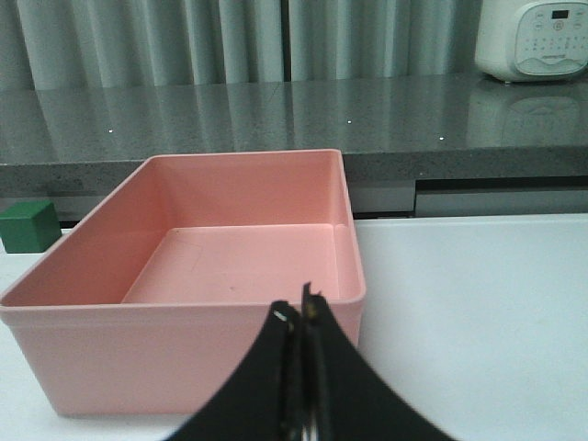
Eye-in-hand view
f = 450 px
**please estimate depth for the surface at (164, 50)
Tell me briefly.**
113.9 cm, roughly.

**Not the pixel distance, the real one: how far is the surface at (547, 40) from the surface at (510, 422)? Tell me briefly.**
Around 79.9 cm.

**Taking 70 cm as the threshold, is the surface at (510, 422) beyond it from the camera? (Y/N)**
N

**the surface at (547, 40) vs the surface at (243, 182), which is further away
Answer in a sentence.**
The surface at (547, 40) is the more distant one.

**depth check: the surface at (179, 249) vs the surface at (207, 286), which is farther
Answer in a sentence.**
The surface at (179, 249) is the farther one.

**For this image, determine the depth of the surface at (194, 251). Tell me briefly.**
Maybe 54.4 cm.

